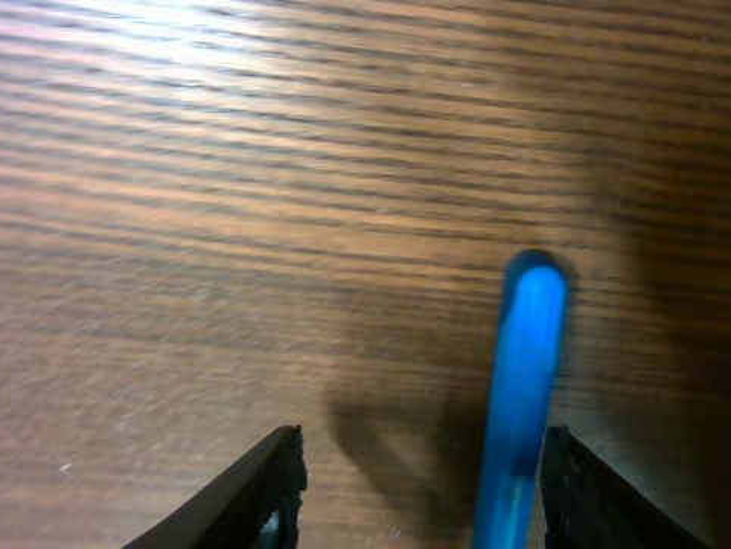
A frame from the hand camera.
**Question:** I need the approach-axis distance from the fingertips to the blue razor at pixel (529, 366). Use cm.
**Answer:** 0.6

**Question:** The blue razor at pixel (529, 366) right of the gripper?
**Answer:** Yes.

